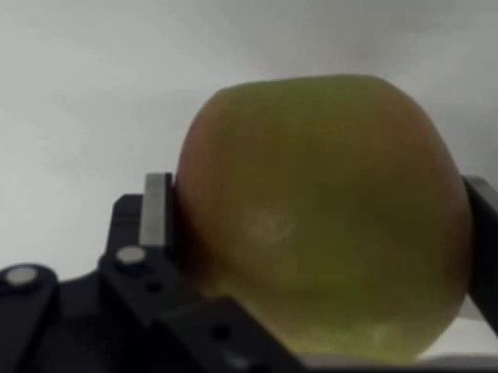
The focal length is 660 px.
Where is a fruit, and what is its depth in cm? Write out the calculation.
Position in the image: (319, 184)
Edge pixels: (181, 219), (470, 219)
Size in pixels = 470 - 181 = 289 px
Real size ~ 6.2 cm
Distance = focal length * real size / size in pixels = 660 * 6.2 / 289 = 14.2 cm
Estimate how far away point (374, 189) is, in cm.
13.3
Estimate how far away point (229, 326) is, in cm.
9.4
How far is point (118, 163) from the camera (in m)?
0.23
